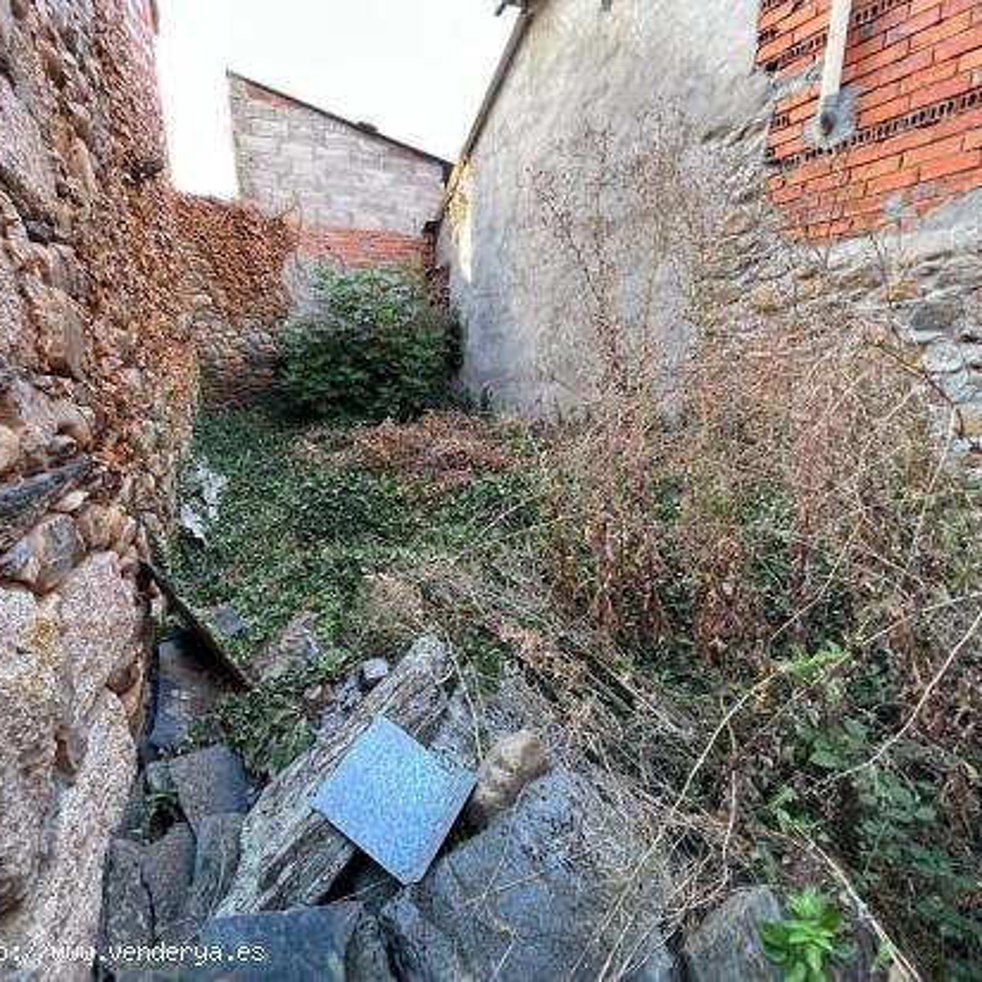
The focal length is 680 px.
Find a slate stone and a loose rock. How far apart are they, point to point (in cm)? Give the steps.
Slate stone: pixel (286, 800), depth: about 183.0 cm
Loose rock: pixel (536, 899), depth: about 150.2 cm
Gap in the image plane: about 64.3 cm
Depth gap = 183.0 - 150.2 = 32.8 cm
Total distance = sqrt(gap in the image plane^2 + depth gap^2) = sqrt(64.3^2 + 32.8^2) = 72.2 cm
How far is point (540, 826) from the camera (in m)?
1.595
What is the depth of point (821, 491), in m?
1.896
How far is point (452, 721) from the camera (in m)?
1.949
